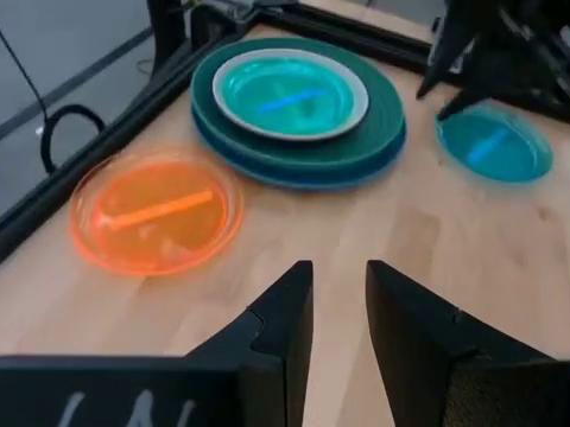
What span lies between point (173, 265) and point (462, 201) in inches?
12.65

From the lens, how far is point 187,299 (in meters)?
0.324

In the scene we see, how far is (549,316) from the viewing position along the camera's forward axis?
0.346 m

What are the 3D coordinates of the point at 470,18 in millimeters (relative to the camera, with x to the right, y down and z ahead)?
(131, -138, 264)

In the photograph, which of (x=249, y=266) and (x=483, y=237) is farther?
(x=483, y=237)

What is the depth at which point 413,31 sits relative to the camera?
68.1cm

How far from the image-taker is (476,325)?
67 millimetres

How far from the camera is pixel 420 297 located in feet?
0.263

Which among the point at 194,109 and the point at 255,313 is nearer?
the point at 255,313

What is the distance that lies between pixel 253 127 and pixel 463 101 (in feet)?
0.680

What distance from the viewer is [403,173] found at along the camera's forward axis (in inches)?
17.76

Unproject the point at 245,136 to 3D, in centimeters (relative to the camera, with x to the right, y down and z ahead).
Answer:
(-4.1, -8.1, 41.1)

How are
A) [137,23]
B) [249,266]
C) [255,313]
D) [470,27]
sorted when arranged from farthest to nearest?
[137,23]
[249,266]
[470,27]
[255,313]

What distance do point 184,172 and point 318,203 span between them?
0.145m

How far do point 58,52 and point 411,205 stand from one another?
2.128 metres

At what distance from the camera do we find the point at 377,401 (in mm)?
285

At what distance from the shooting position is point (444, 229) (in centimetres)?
40.3

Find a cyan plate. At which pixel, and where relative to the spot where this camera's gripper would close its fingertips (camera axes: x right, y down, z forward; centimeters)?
(290, 97), offset (-0.9, -16.3, 36.9)
